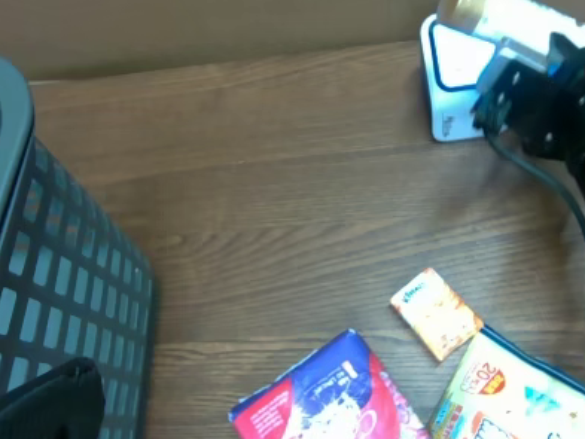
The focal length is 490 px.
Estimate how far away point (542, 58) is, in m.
0.36
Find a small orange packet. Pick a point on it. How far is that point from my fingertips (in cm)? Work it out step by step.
Where the fingertips would meet: at (342, 386), depth: about 9.5 cm
Small orange packet: at (429, 304), depth: about 45.9 cm
Forward = object depth - fingertip depth = 45.9 - 9.5 = 36.4 cm
Right of the fingertips: about 7.9 cm
Down from the fingertips: about 5.0 cm
Straight-line distance = sqrt(forward^2 + right^2 + down^2) = sqrt(36.4^2 + 7.9^2 + 5.0^2) = 37.6 cm
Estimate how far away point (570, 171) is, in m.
0.37
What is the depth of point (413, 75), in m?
0.61
